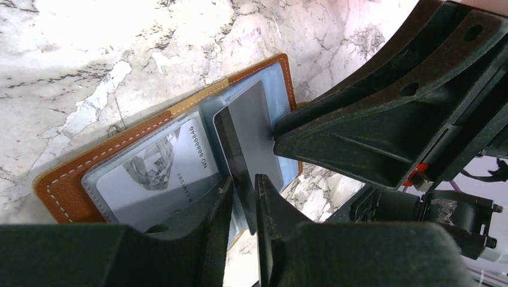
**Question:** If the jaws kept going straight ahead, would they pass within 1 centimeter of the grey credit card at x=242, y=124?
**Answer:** no

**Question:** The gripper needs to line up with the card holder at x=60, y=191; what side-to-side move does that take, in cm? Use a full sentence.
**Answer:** The lateral move that lines the hand up with the card holder at x=60, y=191 is 6.2 centimeters left.

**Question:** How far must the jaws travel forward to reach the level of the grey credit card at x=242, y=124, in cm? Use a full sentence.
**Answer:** The fingertips would come level with the grey credit card at x=242, y=124 after a forward move of 2.3 centimeters.

